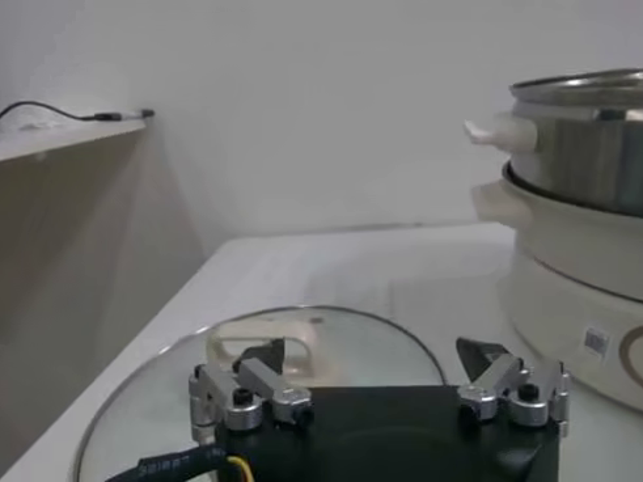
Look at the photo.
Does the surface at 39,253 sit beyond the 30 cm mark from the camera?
Yes.
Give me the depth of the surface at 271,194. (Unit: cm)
The depth is 70.3 cm.
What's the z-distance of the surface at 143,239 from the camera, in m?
Roughly 0.756 m.
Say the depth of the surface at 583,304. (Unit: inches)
Estimated at 11.3 in.
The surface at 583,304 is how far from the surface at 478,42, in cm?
It's about 43.5 cm.
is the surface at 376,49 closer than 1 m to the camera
Yes.
